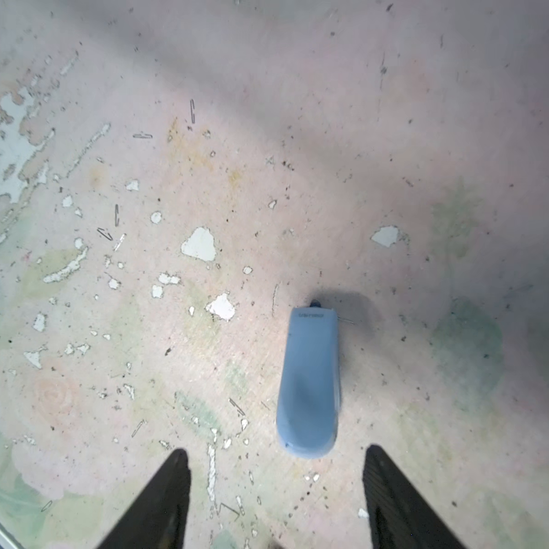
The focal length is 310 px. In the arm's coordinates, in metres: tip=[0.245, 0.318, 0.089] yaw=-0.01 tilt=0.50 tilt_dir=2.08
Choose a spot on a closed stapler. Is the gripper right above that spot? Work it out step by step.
Closed stapler: at (311, 385)
Spot straight below the gripper: (287, 421)
Error right in the picture: about 0.009 m
Error up in the picture: about 0.012 m
Picture right, in the arm's axes = (cos(yaw), sin(yaw)) = (cos(-0.01), sin(-0.01)) = (1.000, -0.010)
Picture up, in the arm's axes = (-sin(yaw), cos(yaw)) = (0.010, 1.000)
Move = error right * picture right + error up * picture up = 0.009 * (1.000, -0.010) + 0.012 * (0.010, 1.000) = (0.009, 0.012) m
Target = tip + move = (0.245, 0.318) + (0.009, 0.012) = (0.254, 0.330) m
Distance to move = sqrt(0.009^2 + 0.012^2) = 0.015 m
Lined up (within 0.02 m)? 0.015 < 0.02, so yes
